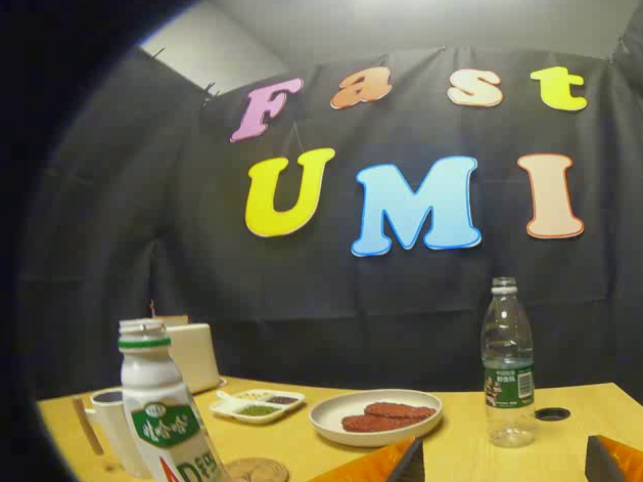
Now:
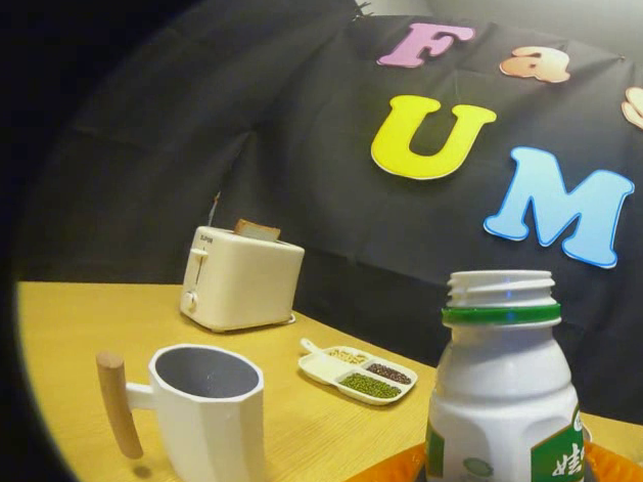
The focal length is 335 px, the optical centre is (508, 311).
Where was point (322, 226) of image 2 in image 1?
[231, 301]
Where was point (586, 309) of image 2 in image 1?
[472, 291]
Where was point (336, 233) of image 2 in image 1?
[243, 303]
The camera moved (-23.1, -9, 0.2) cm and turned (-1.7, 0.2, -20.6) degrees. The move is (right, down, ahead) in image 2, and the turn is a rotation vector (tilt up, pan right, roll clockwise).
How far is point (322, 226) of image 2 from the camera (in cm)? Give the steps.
Match in image 1: (231, 301)
Lens distortion: too large to triangulate
Depth by eye ≈ 67.3 cm
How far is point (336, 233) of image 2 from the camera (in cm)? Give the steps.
Match in image 1: (243, 303)
Lens distortion: too large to triangulate
Depth by eye ≈ 67.7 cm
